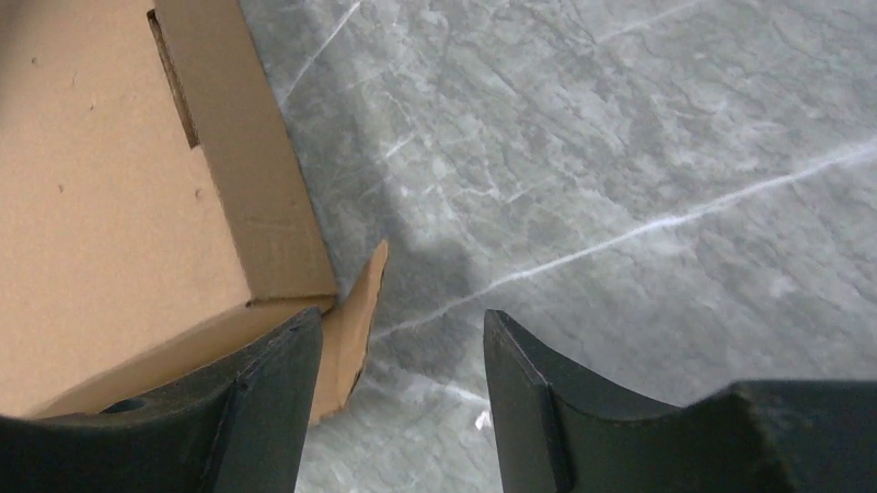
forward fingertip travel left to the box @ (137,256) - 3.3 cm
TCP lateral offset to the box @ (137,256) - Left by 10.1 cm
